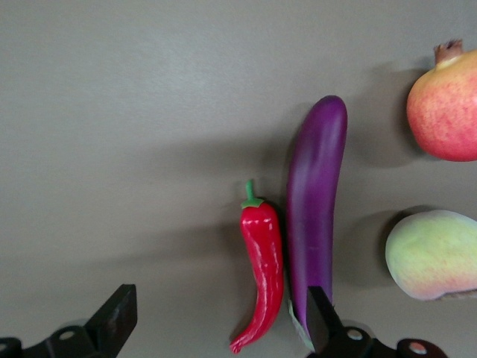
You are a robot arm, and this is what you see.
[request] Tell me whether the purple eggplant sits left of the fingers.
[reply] No
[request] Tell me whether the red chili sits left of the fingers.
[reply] No
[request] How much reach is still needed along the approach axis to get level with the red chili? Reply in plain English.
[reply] 0.081 m.
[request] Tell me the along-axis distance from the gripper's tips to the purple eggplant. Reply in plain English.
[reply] Approximately 0.063 m.
